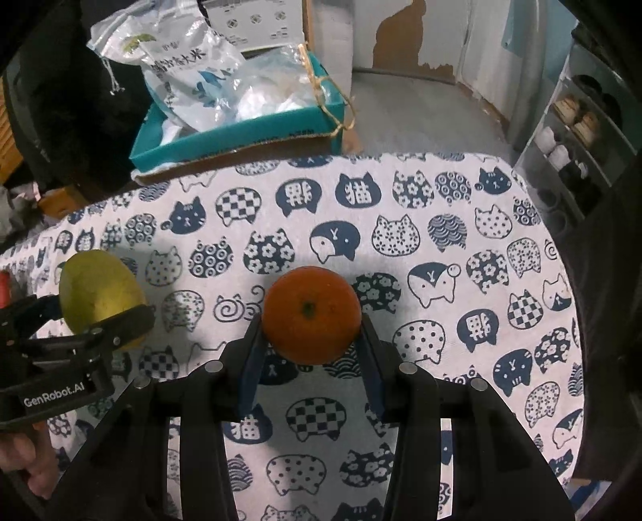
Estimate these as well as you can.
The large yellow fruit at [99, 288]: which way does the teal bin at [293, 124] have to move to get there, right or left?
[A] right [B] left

[B]

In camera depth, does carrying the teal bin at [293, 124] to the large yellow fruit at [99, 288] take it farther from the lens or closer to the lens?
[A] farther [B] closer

[B]

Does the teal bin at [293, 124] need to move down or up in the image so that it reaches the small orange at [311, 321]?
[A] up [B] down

[B]

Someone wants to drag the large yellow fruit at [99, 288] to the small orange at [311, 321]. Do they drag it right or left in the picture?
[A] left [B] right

[B]

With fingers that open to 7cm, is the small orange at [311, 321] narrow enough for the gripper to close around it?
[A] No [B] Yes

[B]

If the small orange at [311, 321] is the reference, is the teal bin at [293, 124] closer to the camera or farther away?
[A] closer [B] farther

[B]

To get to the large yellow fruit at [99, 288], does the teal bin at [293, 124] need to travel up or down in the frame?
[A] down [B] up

[A]

